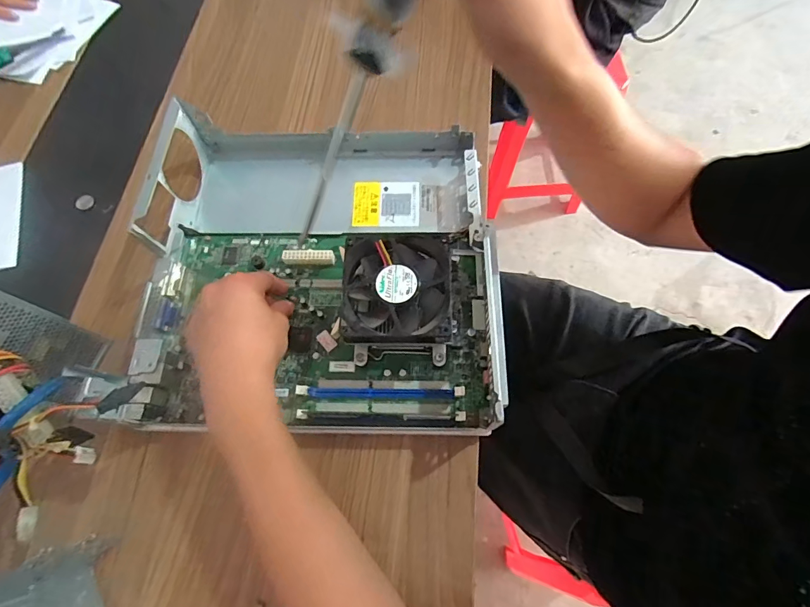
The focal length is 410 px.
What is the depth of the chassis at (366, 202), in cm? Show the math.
Opposite edges: (104, 413), (502, 413)
Physical size ≈ 39.6 cm
Size in pixels = 502 − 104 = 398 px
Depth = focal length × physical size / size in pixels = 410 × 39.6 / 398 = 40.8 cm
